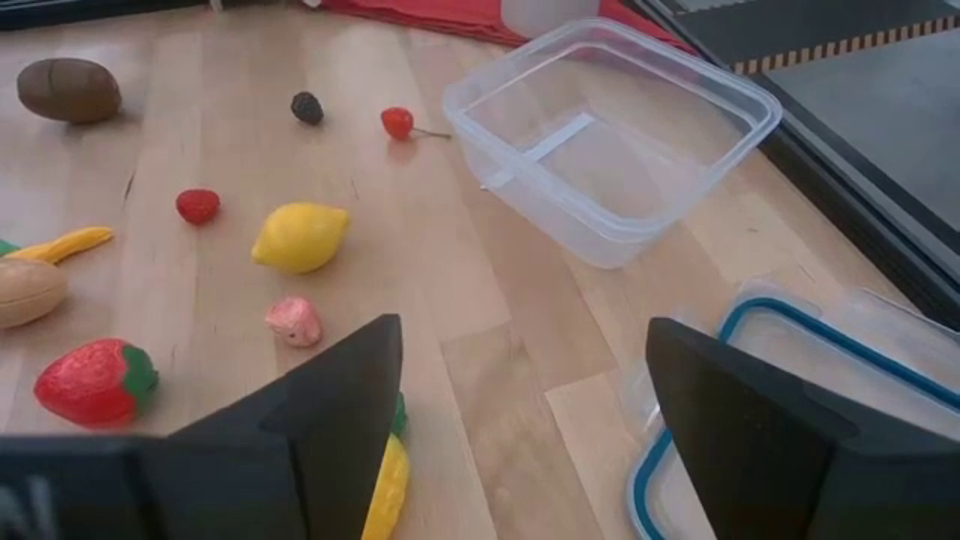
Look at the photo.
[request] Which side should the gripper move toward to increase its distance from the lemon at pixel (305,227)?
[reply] Right.
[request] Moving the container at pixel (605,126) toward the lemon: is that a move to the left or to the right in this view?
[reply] Left.
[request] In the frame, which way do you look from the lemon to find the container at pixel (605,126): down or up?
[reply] Up.
